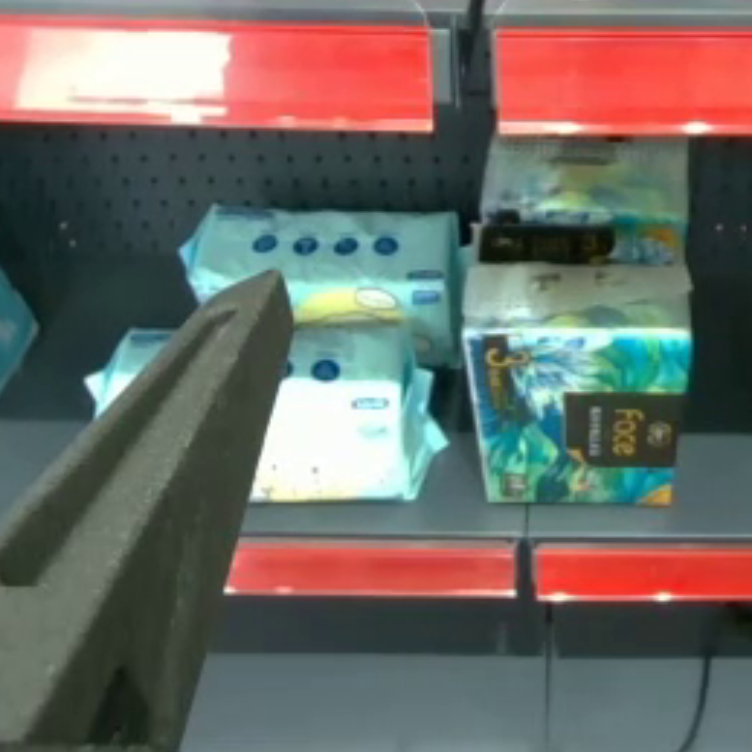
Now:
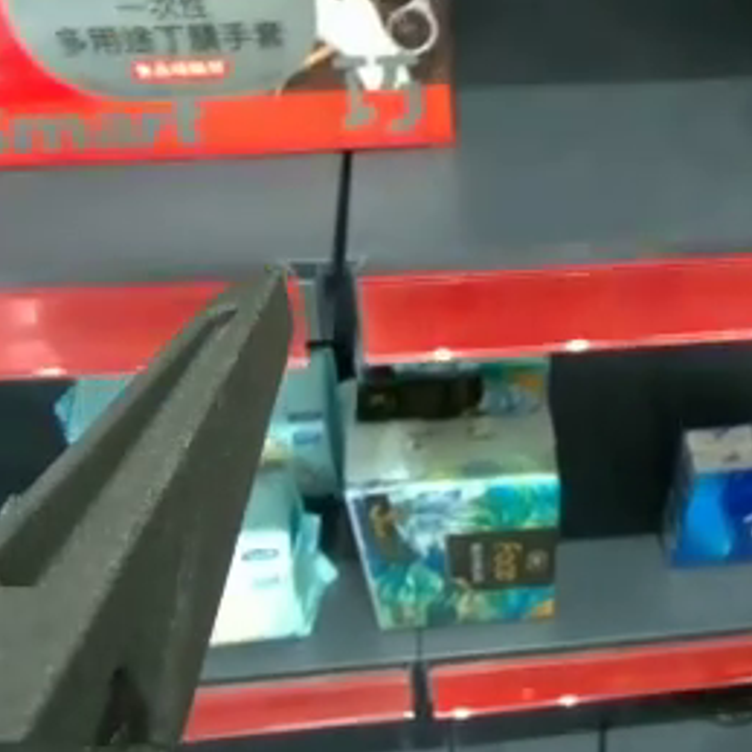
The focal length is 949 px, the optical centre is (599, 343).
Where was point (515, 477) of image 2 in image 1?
[644, 330]
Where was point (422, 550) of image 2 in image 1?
[538, 409]
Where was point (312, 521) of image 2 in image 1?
[424, 377]
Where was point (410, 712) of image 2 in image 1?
[512, 591]
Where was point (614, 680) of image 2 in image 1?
[727, 581]
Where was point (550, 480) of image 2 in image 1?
[681, 337]
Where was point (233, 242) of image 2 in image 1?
out of view
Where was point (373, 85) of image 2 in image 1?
out of view
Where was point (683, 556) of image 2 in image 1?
out of view
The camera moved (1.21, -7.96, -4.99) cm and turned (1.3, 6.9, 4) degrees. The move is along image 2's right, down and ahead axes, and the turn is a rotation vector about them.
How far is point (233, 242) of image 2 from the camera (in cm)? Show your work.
In image 1: out of view, so can't triangulate
Depth by eye ≈ 41.2 cm
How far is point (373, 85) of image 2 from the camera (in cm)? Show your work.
In image 1: out of view, so can't triangulate
Depth by eye ≈ 43.7 cm
